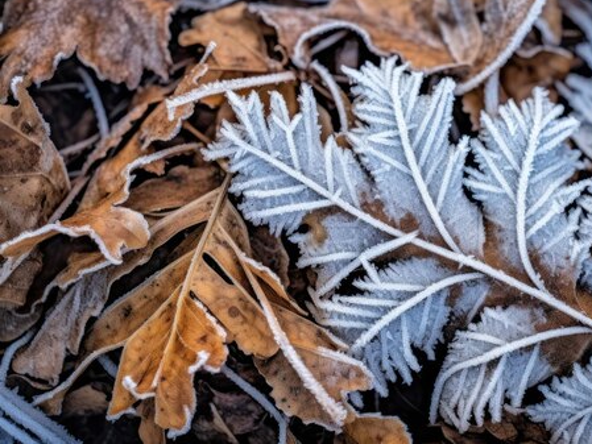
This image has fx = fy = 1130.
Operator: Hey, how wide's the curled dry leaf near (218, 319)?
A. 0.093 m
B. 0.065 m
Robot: B
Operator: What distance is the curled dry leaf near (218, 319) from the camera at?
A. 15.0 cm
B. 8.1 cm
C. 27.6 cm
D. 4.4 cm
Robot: C
